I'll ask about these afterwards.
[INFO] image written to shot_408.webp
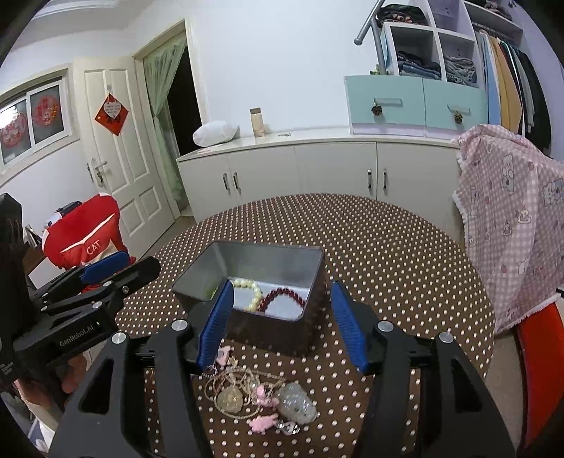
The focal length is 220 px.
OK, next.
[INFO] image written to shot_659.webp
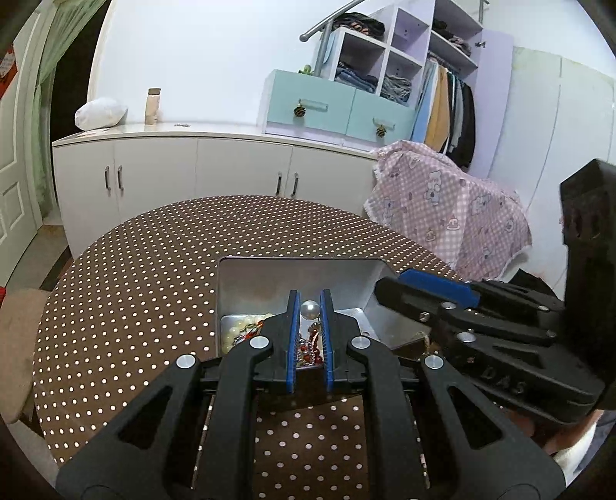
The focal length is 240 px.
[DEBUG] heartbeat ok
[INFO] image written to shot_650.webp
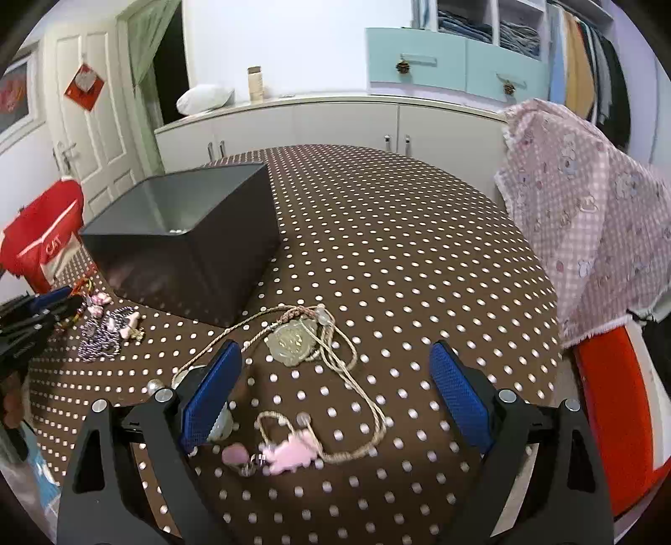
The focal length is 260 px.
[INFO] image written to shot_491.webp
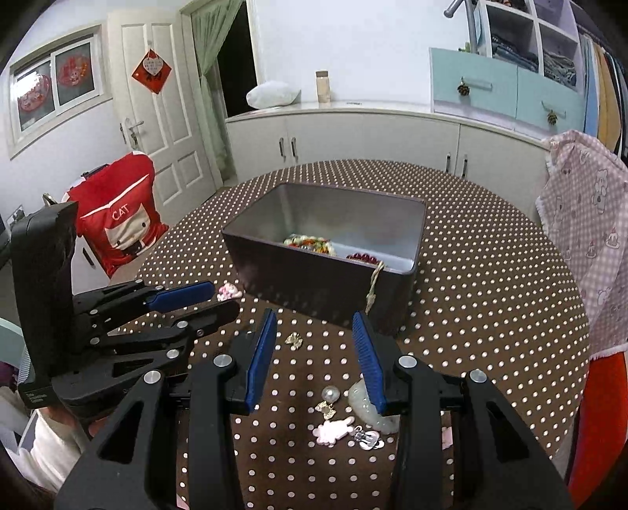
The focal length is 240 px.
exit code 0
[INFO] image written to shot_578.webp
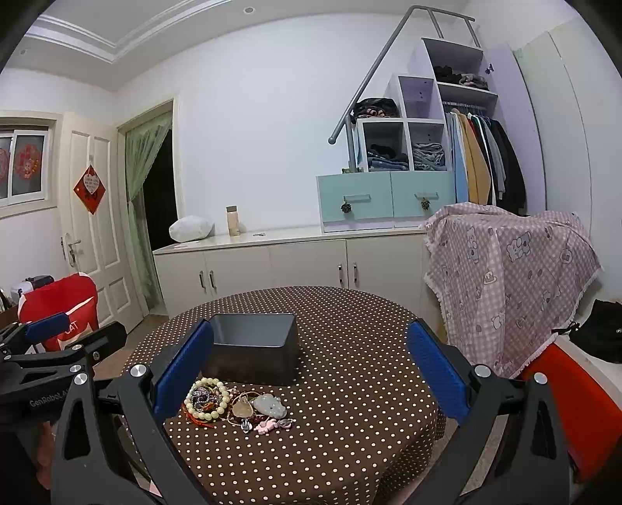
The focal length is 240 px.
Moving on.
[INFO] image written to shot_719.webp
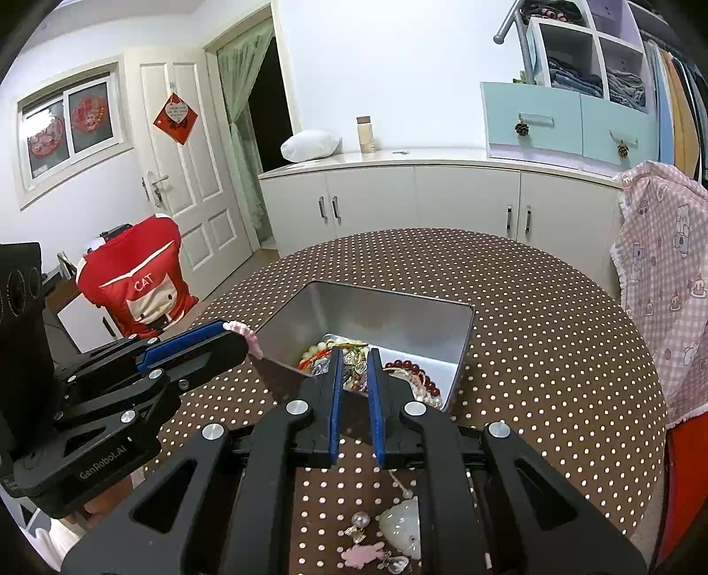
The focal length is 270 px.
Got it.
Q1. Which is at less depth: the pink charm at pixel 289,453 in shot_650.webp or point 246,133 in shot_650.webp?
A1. pink charm at pixel 289,453 in shot_650.webp

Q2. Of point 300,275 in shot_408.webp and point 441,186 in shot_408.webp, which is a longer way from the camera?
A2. point 441,186 in shot_408.webp

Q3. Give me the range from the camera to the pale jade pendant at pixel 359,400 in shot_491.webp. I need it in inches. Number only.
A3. 4.9

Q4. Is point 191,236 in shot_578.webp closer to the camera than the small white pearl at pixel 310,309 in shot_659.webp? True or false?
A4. False.

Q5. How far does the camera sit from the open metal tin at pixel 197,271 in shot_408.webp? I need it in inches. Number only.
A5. 9.4

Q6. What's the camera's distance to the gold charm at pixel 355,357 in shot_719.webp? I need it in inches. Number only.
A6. 9.0

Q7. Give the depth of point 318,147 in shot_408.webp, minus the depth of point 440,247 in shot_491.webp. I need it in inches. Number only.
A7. 26.4

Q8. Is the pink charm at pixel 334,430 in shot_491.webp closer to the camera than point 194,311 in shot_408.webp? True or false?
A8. False.

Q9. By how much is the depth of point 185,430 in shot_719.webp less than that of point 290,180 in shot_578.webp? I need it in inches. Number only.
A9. 52.3

